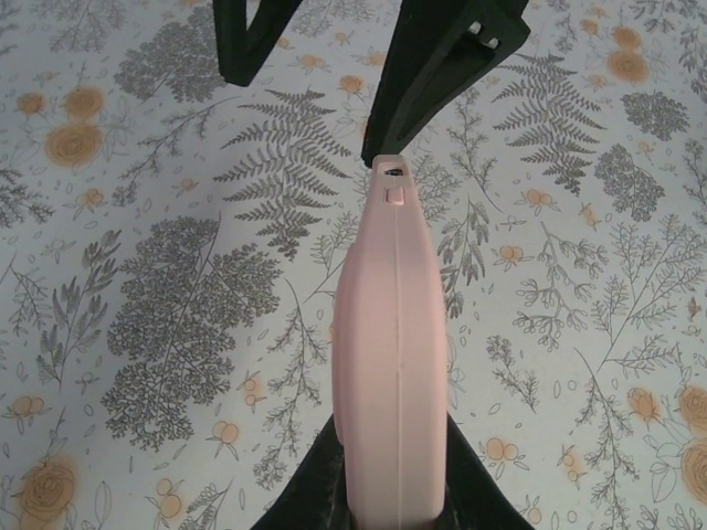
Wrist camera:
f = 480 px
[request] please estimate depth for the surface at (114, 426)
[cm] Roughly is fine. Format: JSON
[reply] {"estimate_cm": 29}
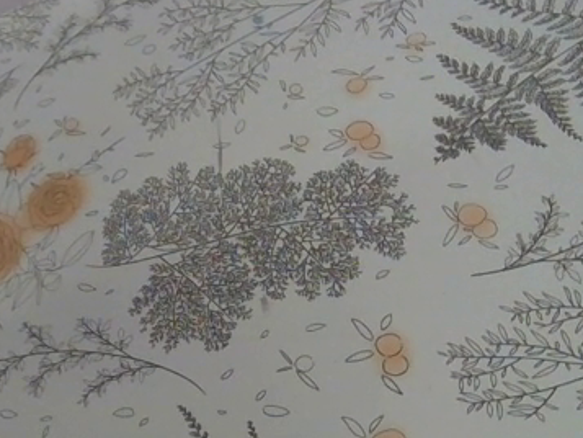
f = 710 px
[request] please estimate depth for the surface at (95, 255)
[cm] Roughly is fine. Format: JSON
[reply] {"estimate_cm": 30}
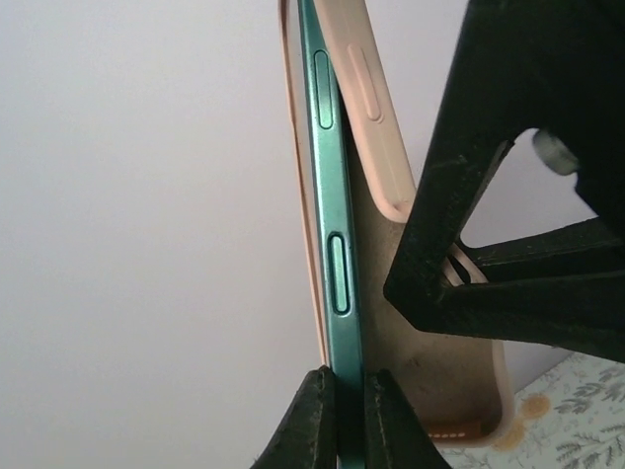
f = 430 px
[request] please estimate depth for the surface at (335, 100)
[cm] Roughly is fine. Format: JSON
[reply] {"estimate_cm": 9}
